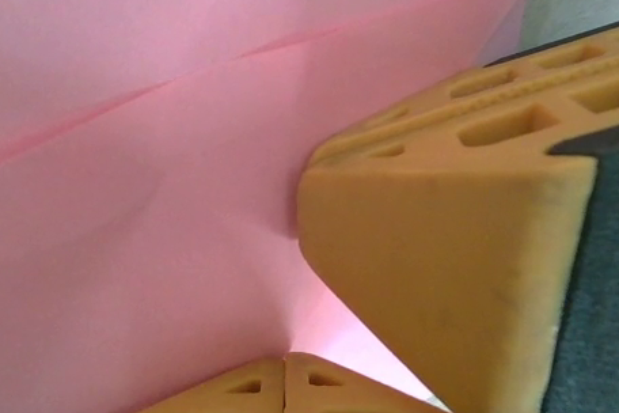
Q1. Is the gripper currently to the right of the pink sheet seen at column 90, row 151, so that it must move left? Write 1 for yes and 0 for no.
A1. 1

